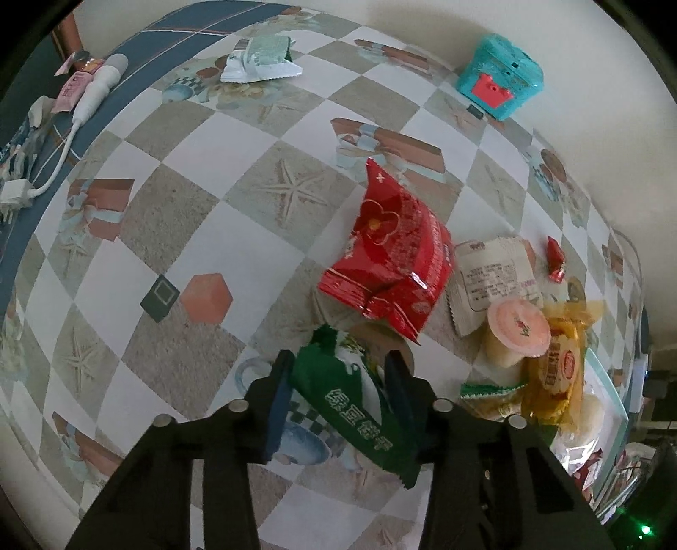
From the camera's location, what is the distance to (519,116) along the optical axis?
0.23 metres

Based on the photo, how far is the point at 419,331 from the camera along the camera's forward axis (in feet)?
0.46

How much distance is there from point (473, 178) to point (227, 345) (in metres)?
0.22

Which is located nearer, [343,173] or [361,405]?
[361,405]

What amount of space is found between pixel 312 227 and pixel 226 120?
0.381 feet

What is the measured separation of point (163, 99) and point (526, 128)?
417 mm

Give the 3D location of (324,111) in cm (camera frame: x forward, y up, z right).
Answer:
(16.9, 14.1, -1.1)

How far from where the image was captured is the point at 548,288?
0.18 m

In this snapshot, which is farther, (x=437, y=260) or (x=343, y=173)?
(x=343, y=173)

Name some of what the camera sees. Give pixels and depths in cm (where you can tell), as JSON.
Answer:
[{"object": "crumpled wrapper", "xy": [258, 59]}, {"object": "white cable", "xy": [81, 110]}, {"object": "checked tablecloth", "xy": [178, 237], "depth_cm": 13.6}, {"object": "green packet", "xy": [360, 402], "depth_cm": 9.9}]

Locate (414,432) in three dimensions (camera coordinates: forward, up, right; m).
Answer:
(0.071, -0.045, 0.024)

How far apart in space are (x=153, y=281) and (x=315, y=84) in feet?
0.67

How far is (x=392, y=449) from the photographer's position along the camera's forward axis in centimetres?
9.6

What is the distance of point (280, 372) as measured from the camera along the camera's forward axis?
98 millimetres

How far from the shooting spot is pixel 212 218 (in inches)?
5.59

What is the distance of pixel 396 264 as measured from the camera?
115 millimetres

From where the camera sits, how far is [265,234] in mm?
146

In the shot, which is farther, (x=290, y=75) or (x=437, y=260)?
(x=290, y=75)
